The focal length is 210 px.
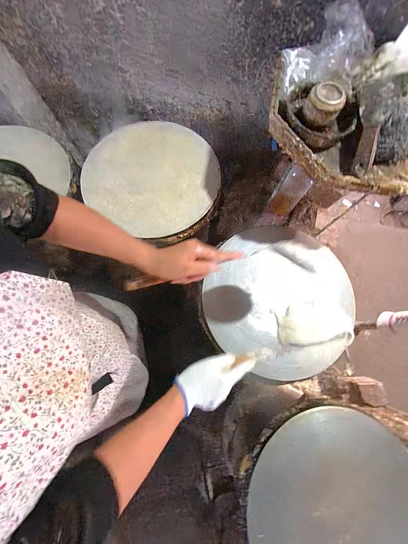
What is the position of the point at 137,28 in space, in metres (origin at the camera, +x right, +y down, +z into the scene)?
(-0.171, -0.628, 0.539)

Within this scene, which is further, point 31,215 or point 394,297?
point 394,297

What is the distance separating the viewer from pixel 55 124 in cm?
82.7

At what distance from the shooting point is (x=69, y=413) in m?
0.246

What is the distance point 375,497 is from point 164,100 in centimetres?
117.3

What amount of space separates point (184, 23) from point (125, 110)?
0.340 m

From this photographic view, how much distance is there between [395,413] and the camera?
851mm

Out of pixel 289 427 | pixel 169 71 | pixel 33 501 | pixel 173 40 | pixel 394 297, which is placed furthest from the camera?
pixel 394 297

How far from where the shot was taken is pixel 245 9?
0.467 meters

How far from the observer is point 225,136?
751 millimetres

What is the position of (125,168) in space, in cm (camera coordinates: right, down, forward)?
(-22.6, -29.9, 60.1)

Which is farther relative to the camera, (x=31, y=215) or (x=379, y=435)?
(x=379, y=435)

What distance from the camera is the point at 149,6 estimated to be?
1.635ft

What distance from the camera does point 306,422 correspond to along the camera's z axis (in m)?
0.459

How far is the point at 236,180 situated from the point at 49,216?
67.9cm

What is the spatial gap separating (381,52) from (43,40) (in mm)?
874

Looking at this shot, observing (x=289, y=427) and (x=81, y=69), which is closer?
(x=289, y=427)

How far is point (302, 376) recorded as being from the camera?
0.474m

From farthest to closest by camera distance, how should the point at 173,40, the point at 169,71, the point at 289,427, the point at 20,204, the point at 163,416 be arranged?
the point at 169,71 > the point at 173,40 > the point at 289,427 > the point at 163,416 > the point at 20,204

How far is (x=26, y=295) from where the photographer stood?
24.1cm

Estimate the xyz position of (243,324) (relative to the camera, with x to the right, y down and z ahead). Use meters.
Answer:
(0.096, 0.127, 0.504)

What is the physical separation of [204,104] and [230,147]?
0.518 feet

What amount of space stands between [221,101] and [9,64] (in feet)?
2.147
